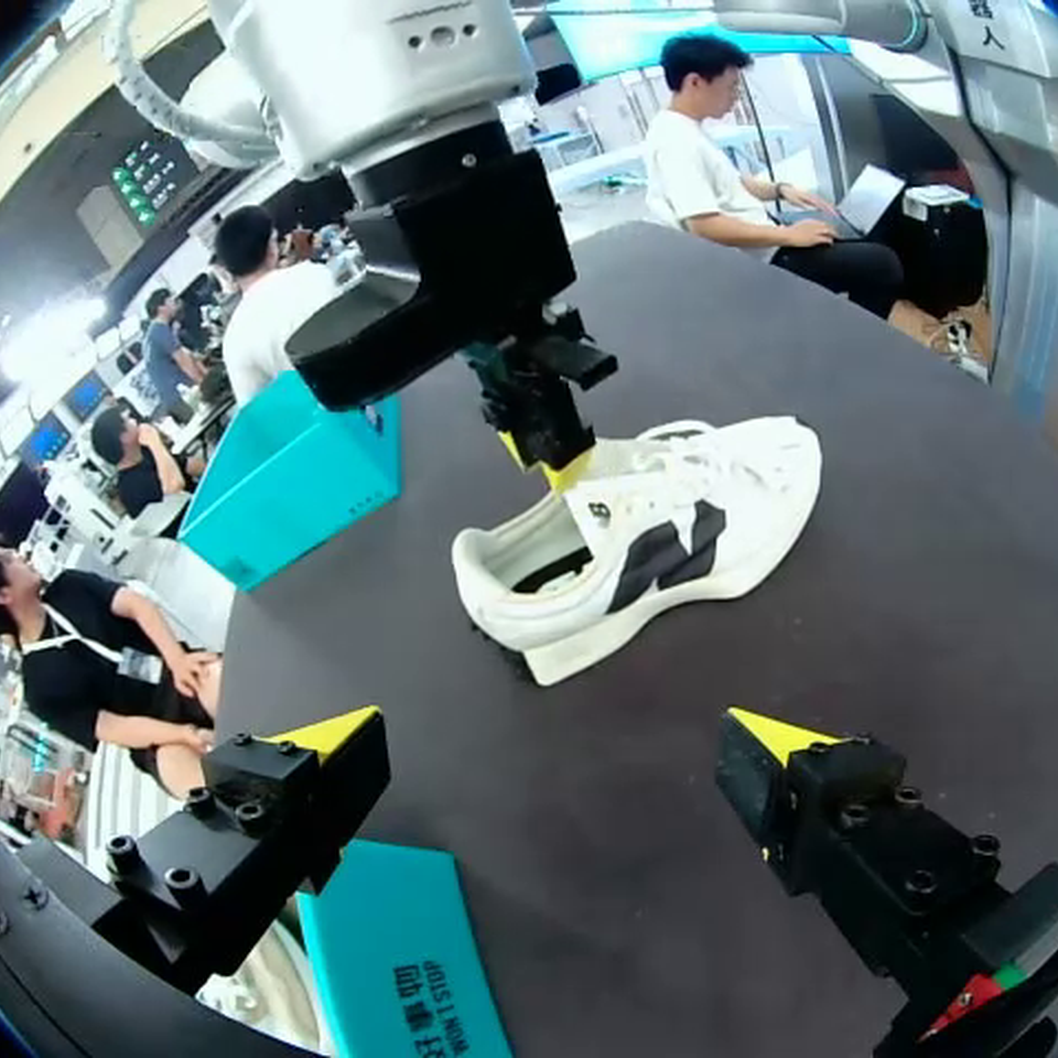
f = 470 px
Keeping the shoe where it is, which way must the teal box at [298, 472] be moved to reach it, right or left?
right
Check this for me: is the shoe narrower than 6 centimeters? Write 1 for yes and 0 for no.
0
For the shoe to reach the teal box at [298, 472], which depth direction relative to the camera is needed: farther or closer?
farther
